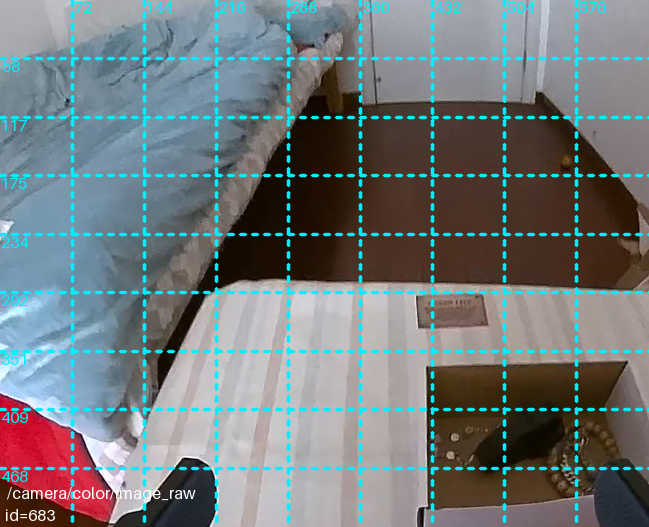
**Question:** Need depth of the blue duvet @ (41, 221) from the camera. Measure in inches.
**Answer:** about 18.8 inches

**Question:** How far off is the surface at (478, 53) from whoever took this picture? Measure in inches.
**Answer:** about 85.2 inches

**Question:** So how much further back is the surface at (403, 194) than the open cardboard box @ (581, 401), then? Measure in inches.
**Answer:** about 49.6 inches

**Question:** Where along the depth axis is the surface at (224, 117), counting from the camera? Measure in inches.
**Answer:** about 32.5 inches

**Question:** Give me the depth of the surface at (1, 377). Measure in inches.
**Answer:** about 15.7 inches

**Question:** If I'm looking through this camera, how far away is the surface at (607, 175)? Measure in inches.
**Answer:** about 58.7 inches

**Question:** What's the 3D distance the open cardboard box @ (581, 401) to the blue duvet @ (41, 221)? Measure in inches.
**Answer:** about 23.5 inches

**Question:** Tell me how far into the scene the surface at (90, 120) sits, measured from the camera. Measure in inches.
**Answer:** about 39.1 inches

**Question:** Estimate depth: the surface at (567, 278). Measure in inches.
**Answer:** about 45.7 inches

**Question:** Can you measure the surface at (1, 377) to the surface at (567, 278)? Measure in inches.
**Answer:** about 50.0 inches

